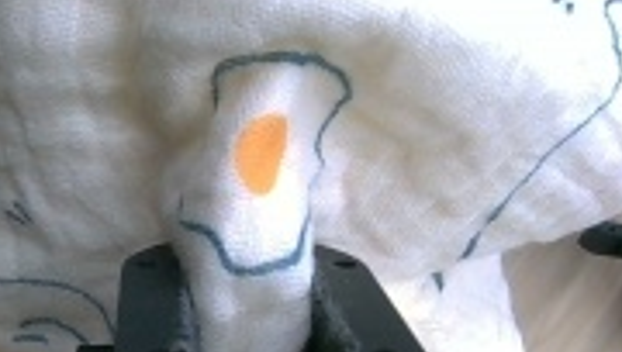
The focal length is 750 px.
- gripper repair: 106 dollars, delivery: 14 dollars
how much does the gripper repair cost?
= 106 dollars
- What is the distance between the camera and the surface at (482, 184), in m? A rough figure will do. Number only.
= 0.11
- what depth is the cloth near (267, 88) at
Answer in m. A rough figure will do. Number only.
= 0.09
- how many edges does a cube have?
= a cube has 12 edges.
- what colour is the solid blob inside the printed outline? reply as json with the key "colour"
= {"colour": "orange"}
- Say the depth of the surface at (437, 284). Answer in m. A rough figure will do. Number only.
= 0.13
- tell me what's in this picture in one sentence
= a dark gripper is pinching a fold of white fabric printed with blue-grey outlines and an orange blob.
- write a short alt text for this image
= close-up of gripper jaws holding a bunched-up piece of printed fabric.
